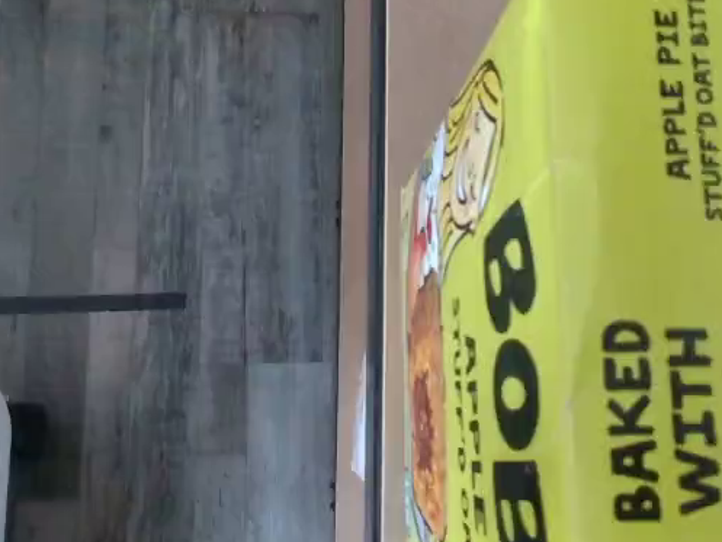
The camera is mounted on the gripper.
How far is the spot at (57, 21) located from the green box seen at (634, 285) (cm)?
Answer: 105.6
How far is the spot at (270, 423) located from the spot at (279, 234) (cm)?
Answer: 21.6
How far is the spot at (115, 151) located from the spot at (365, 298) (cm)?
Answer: 34.4
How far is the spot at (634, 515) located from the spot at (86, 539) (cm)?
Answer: 92.4
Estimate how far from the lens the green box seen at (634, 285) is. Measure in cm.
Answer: 12.9
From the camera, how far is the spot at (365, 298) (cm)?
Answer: 94.6
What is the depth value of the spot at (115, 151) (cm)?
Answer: 103.5
